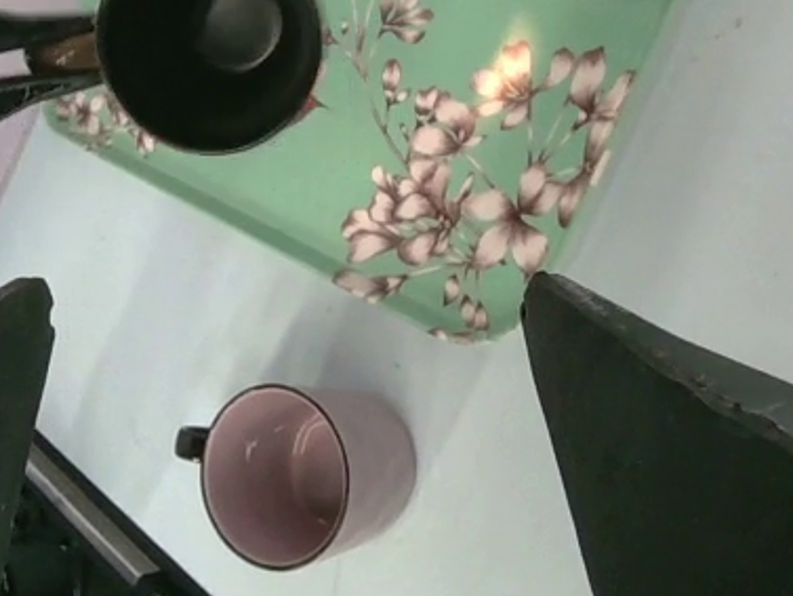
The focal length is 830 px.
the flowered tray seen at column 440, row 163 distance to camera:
48.3 centimetres
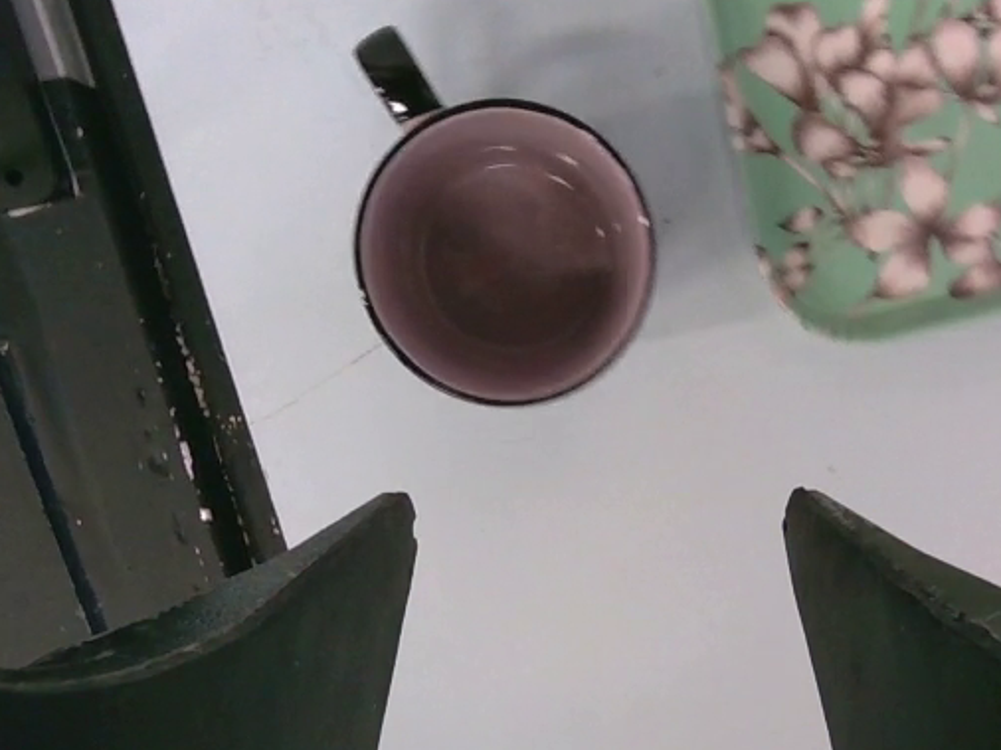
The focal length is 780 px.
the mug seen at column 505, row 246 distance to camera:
30.2 centimetres
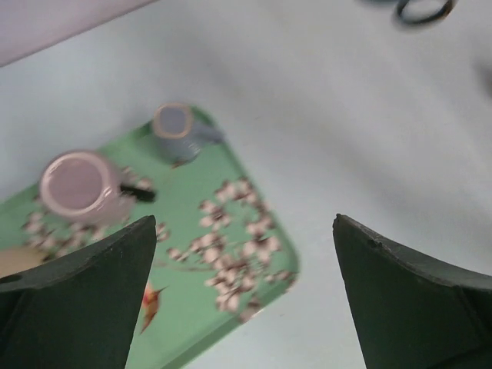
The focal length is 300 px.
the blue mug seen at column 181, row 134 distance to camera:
35.4 centimetres
